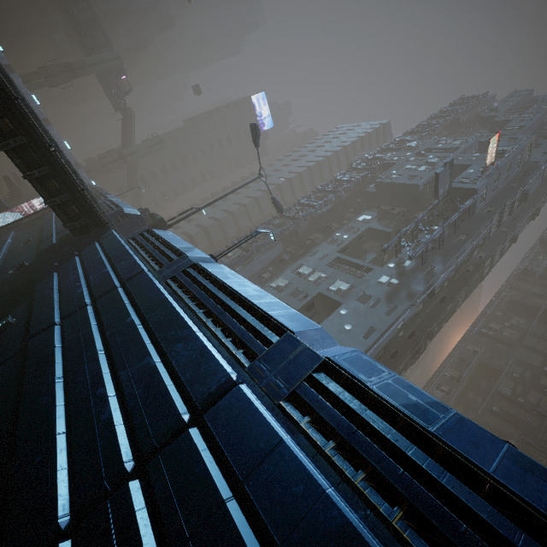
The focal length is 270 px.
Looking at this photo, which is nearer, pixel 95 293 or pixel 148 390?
pixel 148 390

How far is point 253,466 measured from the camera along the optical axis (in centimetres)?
344

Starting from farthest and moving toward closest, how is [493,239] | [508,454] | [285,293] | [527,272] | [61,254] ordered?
[527,272] > [493,239] > [285,293] > [61,254] > [508,454]

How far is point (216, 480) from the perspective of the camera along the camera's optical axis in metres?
3.45

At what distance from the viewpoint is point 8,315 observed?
9.31 m

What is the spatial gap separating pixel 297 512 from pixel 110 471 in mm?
2800

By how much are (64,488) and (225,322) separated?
368 cm

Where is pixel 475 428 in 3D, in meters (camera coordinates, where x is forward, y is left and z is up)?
(3.88, -2.87, -2.20)

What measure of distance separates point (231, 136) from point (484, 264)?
70793 millimetres

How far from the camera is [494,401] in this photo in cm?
3697

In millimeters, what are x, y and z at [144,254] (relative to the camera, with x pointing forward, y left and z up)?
(11273, 5337, 793)

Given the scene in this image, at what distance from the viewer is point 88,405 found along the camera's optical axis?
5051mm

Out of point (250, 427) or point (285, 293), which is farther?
point (285, 293)

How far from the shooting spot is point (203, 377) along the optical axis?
4.77 metres

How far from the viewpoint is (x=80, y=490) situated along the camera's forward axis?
12.6ft

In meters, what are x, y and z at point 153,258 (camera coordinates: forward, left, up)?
(10.85, 4.76, 0.59)

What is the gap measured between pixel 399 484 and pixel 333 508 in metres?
0.92

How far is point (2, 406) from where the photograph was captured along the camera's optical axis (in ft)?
19.9

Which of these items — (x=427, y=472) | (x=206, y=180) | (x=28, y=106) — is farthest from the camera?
(x=206, y=180)

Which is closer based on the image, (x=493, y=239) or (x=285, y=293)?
(x=285, y=293)

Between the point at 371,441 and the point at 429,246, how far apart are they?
92.3 feet

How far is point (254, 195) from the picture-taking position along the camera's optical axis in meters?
55.5

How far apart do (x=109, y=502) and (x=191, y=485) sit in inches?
45.7
